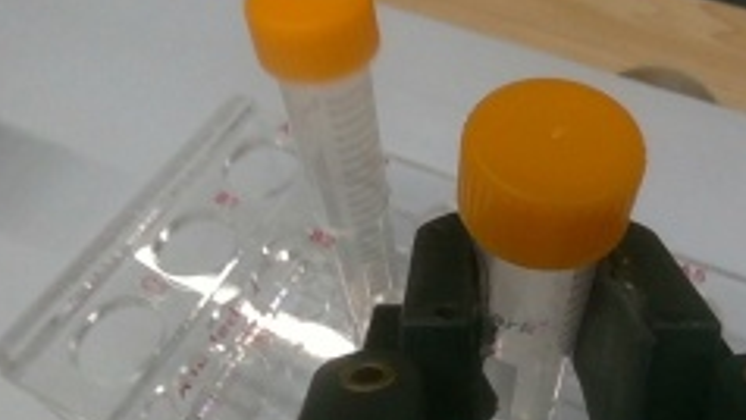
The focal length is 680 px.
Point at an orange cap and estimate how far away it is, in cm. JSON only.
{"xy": [553, 142], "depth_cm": 7.5}
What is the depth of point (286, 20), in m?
0.106
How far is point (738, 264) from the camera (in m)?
0.224
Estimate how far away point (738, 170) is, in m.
0.247
